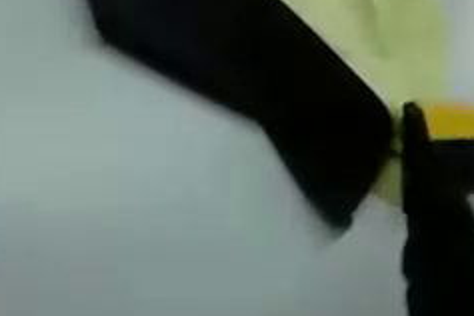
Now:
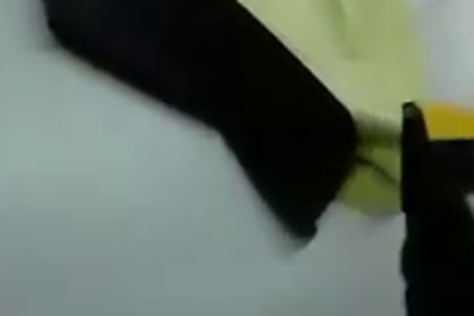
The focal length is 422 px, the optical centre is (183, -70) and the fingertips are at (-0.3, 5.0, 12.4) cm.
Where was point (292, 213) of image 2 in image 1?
[330, 205]
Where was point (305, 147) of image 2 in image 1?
[344, 141]
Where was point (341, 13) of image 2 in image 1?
[372, 10]
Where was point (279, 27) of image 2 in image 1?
[317, 24]
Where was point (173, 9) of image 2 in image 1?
[215, 6]
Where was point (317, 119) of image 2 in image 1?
[355, 114]
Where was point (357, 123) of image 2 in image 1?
[393, 117]
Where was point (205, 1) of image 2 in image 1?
out of view
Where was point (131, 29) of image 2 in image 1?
[175, 26]
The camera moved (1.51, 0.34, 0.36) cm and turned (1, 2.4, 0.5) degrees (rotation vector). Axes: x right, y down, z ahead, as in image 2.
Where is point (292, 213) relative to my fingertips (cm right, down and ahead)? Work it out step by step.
In image 1: (330, 205)
Lens distortion: too large to triangulate
Estimated depth ≈ 17.2 cm
Right of the camera ≈ 5.5 cm
Down from the camera ≈ 14.2 cm
Offset = (right, down, depth) − fingertips = (5.5, 14.2, 17.2) − (-0.3, 5.0, 12.4) = (5.8, 9.2, 4.8) cm
Between the fingers? no
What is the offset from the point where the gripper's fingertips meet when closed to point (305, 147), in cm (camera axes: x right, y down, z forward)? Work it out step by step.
In image 1: (344, 141)
Lens distortion: too large to triangulate
Estimated depth ≈ 18.9 cm
Right of the camera ≈ 6.2 cm
Down from the camera ≈ 11.1 cm
Offset = (right, down, depth) − fingertips = (6.2, 11.1, 18.9) − (-0.3, 5.0, 12.4) = (6.5, 6.1, 6.5) cm
Between the fingers? no
